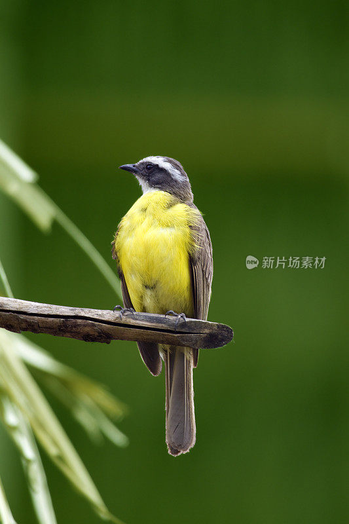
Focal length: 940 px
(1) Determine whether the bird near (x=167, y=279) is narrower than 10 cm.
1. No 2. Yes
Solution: 2
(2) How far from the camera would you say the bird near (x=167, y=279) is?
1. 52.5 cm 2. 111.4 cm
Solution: 1
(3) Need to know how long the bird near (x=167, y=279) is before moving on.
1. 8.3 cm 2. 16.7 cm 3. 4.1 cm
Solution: 2
